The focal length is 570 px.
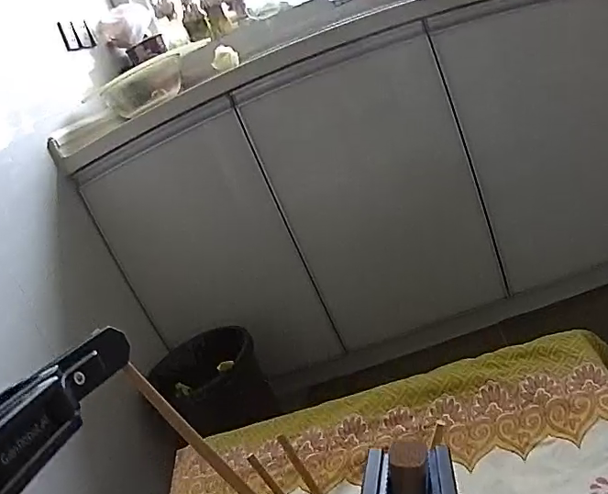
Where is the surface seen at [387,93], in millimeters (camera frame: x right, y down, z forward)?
(153, -302, 1070)

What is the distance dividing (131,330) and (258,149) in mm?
475

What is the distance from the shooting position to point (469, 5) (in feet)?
3.255

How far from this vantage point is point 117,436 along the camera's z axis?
39.30 inches

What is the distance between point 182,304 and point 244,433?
0.547m

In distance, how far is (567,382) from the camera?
59.7cm

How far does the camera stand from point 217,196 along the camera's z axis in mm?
1171

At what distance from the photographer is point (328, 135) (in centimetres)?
111.0

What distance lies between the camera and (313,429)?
2.343 ft

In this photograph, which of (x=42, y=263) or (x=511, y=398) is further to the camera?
(x=42, y=263)

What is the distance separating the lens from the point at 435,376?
706mm

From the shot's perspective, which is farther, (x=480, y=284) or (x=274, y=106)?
(x=480, y=284)

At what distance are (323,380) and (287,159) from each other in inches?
21.31

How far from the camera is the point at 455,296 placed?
1.230 metres

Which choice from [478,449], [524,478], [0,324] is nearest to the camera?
[524,478]

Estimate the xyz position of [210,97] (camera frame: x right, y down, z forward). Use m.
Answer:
(-0.191, -0.295, 1.089)

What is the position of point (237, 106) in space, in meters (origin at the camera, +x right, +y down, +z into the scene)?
(-0.138, -0.278, 1.100)

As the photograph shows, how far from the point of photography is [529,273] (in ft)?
3.934

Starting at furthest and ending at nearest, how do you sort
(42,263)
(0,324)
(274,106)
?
(274,106) → (42,263) → (0,324)

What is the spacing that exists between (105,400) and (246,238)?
44.2 cm

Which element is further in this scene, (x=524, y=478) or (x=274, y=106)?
(x=274, y=106)

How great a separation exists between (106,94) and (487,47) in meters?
0.866

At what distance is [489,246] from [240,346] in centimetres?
57.4
